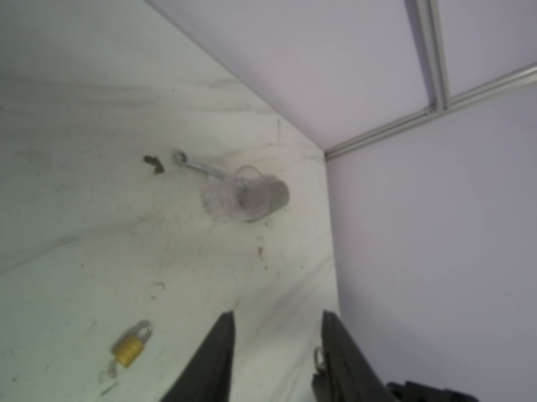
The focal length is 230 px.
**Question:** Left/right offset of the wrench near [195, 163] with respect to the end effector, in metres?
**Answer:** 0.146 m left

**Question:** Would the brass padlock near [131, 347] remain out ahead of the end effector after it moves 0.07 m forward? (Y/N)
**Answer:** Y

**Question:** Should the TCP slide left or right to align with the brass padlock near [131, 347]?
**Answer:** left

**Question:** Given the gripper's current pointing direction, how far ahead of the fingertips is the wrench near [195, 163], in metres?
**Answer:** 0.321 m

